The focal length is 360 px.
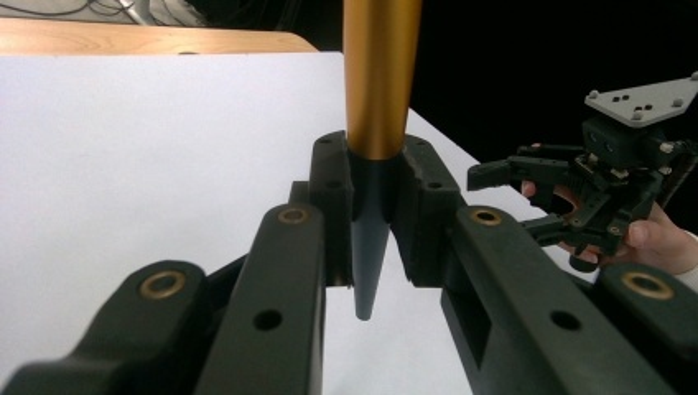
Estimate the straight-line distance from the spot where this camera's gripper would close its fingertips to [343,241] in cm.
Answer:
2.7

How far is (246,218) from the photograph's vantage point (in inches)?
10.19

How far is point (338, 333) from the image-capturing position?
22.6 cm

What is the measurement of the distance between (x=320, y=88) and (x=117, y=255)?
330mm

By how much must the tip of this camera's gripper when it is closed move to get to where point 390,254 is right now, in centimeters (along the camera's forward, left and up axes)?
(19.1, -3.0, -5.2)

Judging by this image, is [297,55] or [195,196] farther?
[297,55]

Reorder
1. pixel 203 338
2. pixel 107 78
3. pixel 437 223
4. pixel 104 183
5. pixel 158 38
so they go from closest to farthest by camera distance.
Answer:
pixel 203 338 → pixel 437 223 → pixel 104 183 → pixel 107 78 → pixel 158 38

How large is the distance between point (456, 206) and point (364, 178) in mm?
26

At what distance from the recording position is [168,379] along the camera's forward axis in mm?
48

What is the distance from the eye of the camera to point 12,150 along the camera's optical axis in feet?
0.719

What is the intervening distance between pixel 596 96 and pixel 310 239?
0.289m

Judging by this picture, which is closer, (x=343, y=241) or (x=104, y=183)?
(x=343, y=241)

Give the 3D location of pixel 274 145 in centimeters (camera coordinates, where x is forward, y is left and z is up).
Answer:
(33.5, 7.0, 4.9)

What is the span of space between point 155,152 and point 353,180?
0.225 metres

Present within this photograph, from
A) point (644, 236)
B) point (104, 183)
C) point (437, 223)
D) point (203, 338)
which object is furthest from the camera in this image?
point (644, 236)

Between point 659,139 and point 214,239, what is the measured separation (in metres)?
0.311

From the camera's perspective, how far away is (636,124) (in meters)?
0.238

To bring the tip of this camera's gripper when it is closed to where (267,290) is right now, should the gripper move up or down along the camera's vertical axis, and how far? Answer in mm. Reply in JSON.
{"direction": "down", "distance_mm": 19}

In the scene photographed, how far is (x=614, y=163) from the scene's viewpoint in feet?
0.866

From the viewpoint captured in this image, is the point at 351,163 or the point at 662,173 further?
the point at 662,173

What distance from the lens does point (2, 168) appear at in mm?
208

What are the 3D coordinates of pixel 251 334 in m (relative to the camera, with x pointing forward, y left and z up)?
(0.050, 0.014, -0.019)

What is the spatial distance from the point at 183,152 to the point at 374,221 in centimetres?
22.7

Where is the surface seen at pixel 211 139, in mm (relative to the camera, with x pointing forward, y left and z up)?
(304, 117, 50)

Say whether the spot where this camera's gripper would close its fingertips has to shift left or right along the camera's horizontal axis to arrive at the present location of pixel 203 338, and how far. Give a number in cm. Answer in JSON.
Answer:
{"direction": "left", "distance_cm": 2.9}

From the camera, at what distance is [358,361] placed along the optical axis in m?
0.218

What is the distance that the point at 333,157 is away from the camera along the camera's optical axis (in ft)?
0.316
